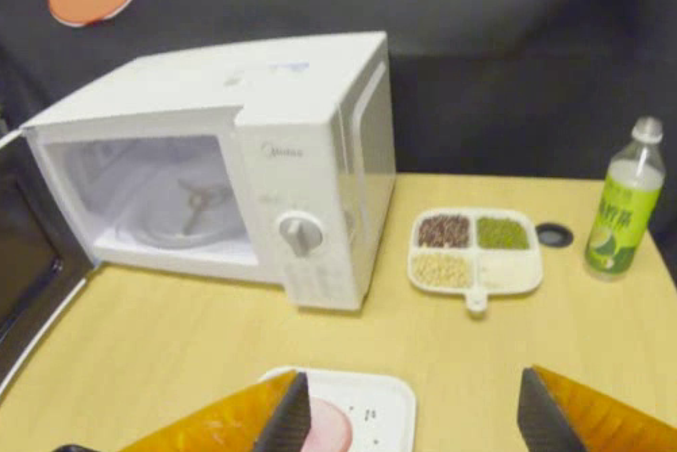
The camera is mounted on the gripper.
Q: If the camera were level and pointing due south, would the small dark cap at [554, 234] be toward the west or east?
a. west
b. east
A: a
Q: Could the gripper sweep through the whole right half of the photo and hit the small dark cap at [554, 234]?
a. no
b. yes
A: b
